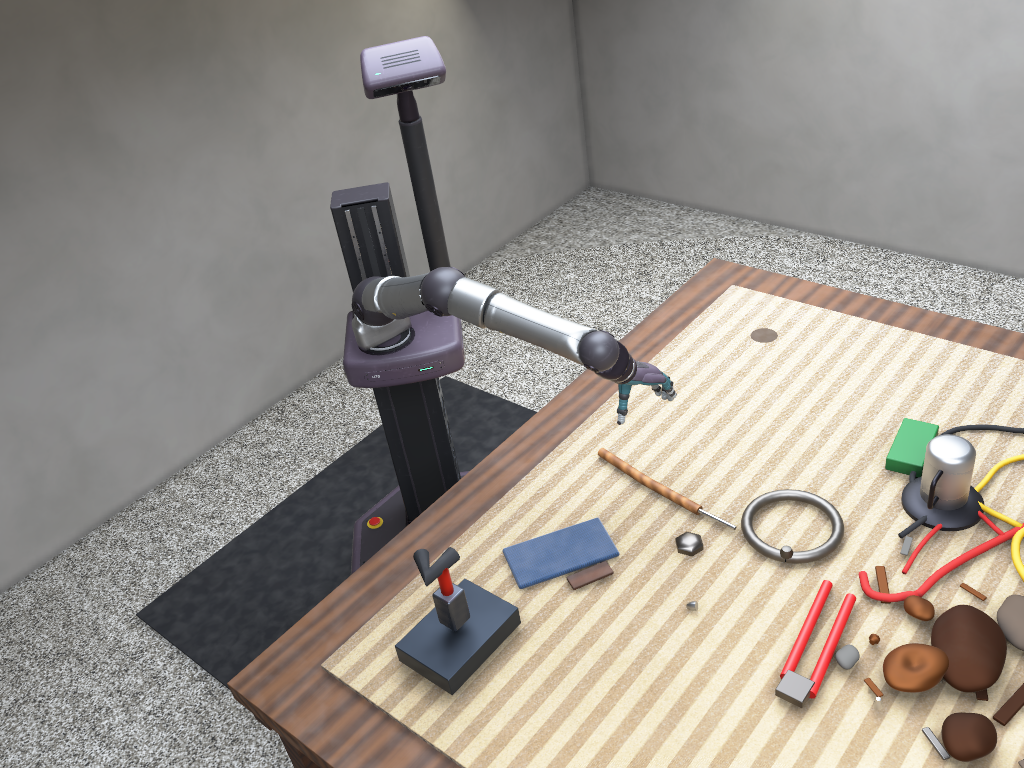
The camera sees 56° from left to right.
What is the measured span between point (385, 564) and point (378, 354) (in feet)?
1.64

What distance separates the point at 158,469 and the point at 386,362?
66.18 inches

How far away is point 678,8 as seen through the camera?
13.908 ft

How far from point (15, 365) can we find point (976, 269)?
3614 millimetres

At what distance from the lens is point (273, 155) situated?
3.54 m

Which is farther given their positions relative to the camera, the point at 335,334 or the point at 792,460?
the point at 335,334

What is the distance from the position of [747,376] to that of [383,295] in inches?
36.67

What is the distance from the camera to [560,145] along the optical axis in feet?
15.86

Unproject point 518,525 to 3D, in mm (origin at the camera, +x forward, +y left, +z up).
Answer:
(2102, -14, -307)

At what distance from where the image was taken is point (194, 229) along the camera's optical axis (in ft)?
11.09

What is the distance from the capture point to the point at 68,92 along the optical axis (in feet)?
9.56

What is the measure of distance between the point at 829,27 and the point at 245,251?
2.44m

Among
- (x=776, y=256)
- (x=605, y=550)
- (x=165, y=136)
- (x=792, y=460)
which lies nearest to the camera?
(x=605, y=550)

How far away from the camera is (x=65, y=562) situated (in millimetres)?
3303

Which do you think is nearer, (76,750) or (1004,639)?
(1004,639)

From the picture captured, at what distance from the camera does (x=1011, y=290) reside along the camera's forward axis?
12.574 ft

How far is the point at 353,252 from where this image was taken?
231.1cm

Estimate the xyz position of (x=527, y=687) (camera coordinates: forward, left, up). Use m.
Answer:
(1.761, -0.028, -0.551)

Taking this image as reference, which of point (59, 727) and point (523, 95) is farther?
point (523, 95)

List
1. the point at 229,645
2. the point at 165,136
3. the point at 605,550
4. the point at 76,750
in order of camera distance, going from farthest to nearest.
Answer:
the point at 165,136
the point at 229,645
the point at 76,750
the point at 605,550

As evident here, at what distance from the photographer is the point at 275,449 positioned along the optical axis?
3653 millimetres

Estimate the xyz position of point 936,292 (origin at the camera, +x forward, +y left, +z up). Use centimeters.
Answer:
(389.3, -170.3, 36.7)

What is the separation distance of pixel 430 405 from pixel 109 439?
4.659ft
